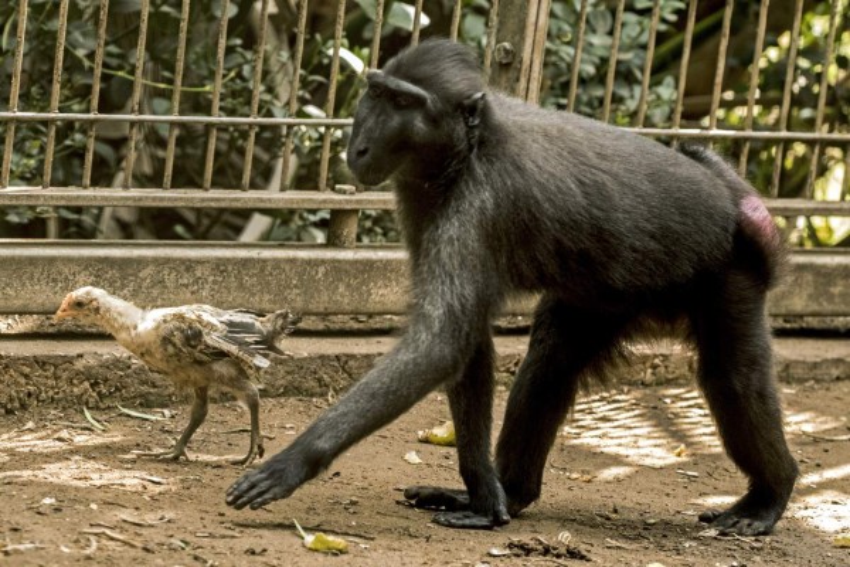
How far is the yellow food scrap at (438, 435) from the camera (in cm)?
1489.8
